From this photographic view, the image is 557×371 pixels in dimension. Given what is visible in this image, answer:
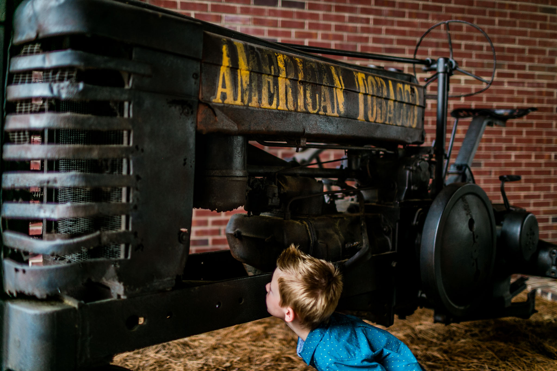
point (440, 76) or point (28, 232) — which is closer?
point (28, 232)

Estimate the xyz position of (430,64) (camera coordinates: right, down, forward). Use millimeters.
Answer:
(901, -719, 2564)

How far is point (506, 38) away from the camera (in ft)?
13.8

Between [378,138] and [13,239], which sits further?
[378,138]

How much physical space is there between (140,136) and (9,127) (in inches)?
13.1

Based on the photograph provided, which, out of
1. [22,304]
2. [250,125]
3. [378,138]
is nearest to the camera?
[22,304]

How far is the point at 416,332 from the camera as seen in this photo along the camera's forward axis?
9.09ft

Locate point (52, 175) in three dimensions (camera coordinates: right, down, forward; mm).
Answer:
(-560, -26, 1076)

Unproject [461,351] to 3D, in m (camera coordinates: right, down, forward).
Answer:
(1.05, 0.95, 2.47)

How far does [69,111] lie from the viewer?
49.6 inches

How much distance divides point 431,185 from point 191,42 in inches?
69.9

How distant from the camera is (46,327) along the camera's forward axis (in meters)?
1.06

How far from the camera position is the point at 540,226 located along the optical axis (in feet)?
14.5

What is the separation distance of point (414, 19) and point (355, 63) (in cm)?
68

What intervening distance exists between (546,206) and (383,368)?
12.8ft

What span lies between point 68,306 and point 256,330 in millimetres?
1827

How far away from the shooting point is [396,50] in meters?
3.97

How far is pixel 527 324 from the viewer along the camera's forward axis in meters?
2.91

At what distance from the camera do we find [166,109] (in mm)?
1213

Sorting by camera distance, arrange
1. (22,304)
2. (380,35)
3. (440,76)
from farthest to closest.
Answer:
(380,35) > (440,76) > (22,304)

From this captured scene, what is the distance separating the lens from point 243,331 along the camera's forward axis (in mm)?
2764

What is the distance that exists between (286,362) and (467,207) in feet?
4.07
